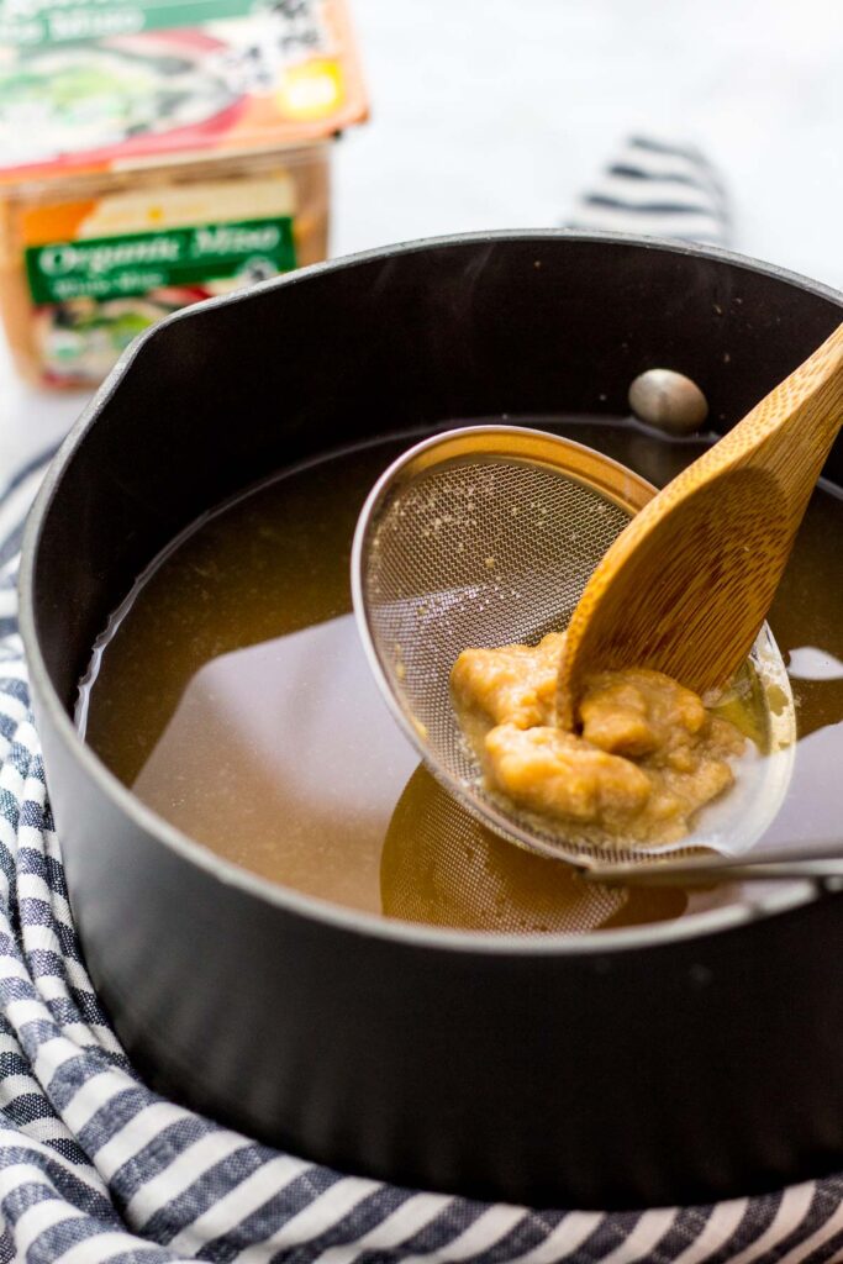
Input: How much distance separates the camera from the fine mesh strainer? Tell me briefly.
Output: Estimated at 462 mm.
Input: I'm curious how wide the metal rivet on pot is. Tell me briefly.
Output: Around 18 mm, I'd say.
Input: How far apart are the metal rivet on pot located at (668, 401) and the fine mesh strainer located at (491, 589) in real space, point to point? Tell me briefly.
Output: Roughly 76 mm in a straight line.
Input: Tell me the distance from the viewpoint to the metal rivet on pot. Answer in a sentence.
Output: I'd say 510 mm.
